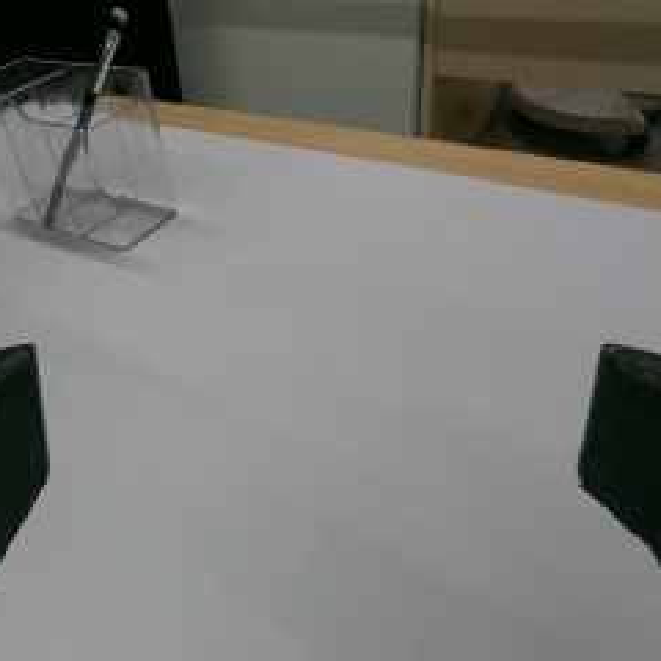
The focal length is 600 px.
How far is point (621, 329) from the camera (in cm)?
29.1
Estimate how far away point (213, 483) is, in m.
0.249
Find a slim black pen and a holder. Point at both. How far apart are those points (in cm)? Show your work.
Slim black pen: pixel (75, 141), depth ~ 35.9 cm
Holder: pixel (106, 174), depth ~ 37.3 cm
Gap in the image plane ~ 2.2 cm
Depth gap = 37.3 - 35.9 = 1.4 cm
Total distance = sqrt(gap in the image plane**2 + depth gap**2) = sqrt(2.2**2 + 1.4**2) = 2.6 cm
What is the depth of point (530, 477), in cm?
23.3
